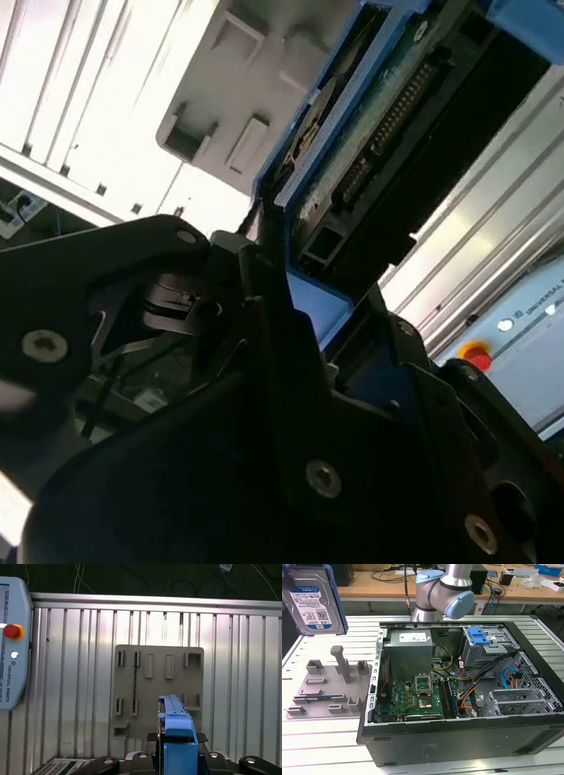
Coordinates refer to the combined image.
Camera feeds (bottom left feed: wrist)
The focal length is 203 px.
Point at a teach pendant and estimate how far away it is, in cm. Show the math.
Pixel: (13, 667)
Opposite edges: (16, 578), (16, 705)
Apparent span = 705 - 578 = 127 px
Real span: about 28.4 cm
Distance from the camera = focal length * real span / apparent span = 203 * 28.4 / 127 = 45.4 cm
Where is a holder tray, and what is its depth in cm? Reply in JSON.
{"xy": [158, 677], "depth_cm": 47.1}
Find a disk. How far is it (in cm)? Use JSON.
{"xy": [175, 725], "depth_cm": 12.9}
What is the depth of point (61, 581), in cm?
133.6
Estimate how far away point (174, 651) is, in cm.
47.3
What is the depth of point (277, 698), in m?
0.480
